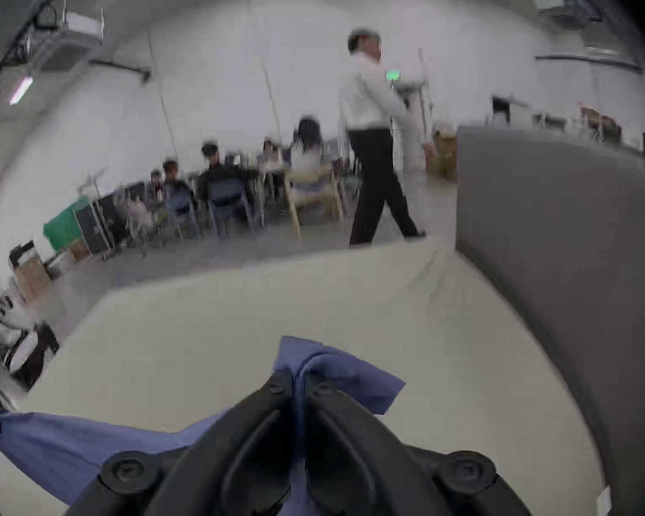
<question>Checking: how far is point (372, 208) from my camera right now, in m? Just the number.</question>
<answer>1.65</answer>
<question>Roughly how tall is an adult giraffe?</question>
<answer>About 4.5 to 5.5 metres</answer>
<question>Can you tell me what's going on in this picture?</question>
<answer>A black gripper holds a bluish-purple cloth over a pale tabletop, while a man walks past and several people sit at tables in the background of a white-walled room.</answer>
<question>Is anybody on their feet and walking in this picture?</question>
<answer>Yes, a man in dark trousers.</answer>
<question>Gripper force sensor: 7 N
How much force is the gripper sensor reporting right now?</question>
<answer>7 N</answer>
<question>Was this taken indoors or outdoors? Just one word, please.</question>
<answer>Indoors</answer>
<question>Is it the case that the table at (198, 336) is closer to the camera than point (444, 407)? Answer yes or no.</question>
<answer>no</answer>
